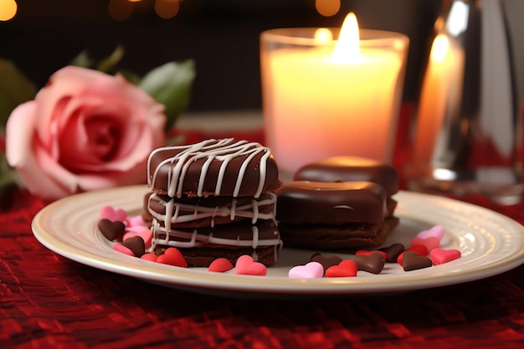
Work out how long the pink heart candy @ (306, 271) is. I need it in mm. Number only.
13
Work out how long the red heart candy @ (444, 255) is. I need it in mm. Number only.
12
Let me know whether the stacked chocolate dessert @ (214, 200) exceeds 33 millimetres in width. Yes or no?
yes
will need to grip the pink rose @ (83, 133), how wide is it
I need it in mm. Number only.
81
